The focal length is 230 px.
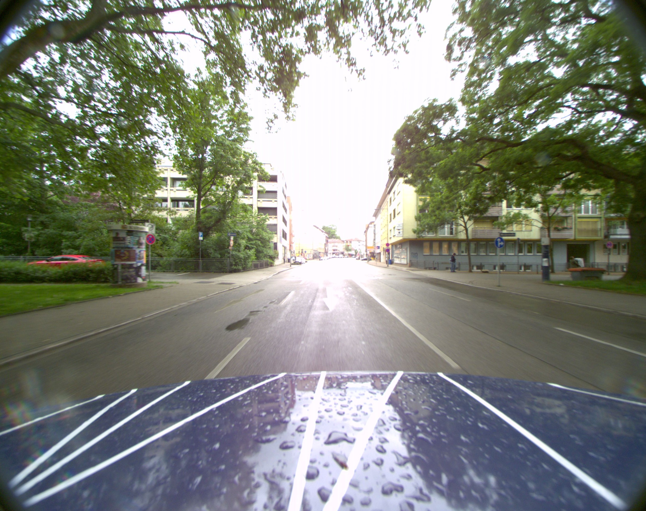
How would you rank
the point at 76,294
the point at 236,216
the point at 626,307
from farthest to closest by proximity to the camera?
the point at 236,216 → the point at 76,294 → the point at 626,307

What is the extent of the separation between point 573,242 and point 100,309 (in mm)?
47633

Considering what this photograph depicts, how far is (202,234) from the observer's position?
19615 millimetres

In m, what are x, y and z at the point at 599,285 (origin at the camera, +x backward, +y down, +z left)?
(-10.22, 1.22, -12.39)

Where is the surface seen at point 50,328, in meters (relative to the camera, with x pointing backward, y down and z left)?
(-5.31, 1.64, 6.41)

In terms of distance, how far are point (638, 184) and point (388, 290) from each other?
38.9 ft

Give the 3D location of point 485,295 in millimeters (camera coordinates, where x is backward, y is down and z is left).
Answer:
(-10006, 1650, -7130)

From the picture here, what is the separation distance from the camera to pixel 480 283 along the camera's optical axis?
13802 millimetres

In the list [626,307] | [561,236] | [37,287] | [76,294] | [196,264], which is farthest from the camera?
[561,236]

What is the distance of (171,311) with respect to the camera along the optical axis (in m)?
7.10

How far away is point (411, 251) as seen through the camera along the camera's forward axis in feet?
99.9

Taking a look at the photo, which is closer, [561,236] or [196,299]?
[196,299]

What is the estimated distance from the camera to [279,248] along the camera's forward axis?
1658 inches

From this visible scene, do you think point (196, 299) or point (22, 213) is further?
point (22, 213)

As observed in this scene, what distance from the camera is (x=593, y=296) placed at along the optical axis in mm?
8888

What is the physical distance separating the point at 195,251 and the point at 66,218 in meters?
12.5

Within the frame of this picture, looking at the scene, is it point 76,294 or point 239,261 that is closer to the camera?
point 76,294

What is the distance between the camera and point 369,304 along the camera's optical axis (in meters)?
7.68

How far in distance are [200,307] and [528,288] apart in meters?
14.9

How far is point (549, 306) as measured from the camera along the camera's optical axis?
8024 mm

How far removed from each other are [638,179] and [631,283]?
182 inches

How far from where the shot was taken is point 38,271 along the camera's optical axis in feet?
40.0

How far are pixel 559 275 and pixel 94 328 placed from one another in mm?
30872
